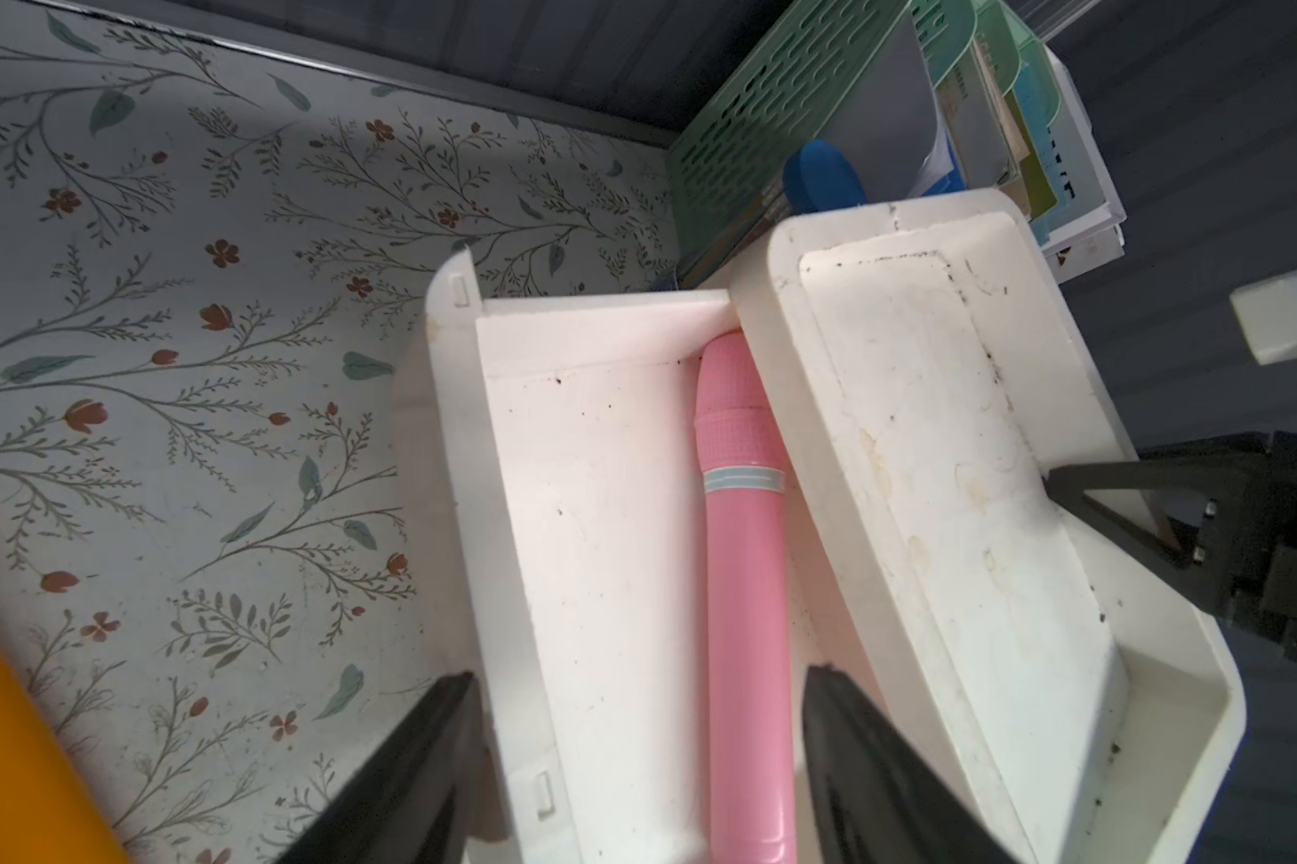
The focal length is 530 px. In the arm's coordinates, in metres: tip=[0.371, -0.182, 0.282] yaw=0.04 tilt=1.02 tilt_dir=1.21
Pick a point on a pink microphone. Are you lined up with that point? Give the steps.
Pink microphone: at (739, 441)
Where the gripper would land if lowered vertically: (536, 689)
Offset right in the image ≈ 0.092 m
Offset up in the image ≈ 0.085 m
Image right, in the arm's axes = (cos(yaw), sin(yaw)) = (cos(0.04), sin(0.04)) = (0.999, 0.040)
Image up, in the arm's axes = (-sin(yaw), cos(yaw)) = (-0.040, 0.999)
Move = offset right * image right + offset up * image up = 0.092 * (0.999, 0.040) + 0.085 * (-0.040, 0.999) = (0.089, 0.089) m
Goal = tip + move = (0.371, -0.182) + (0.089, 0.089) = (0.460, -0.093) m
Distance to move = sqrt(0.089^2 + 0.089^2) = 0.126 m
Lined up (within 0.02 m)? 0.126 >= 0.02, so no
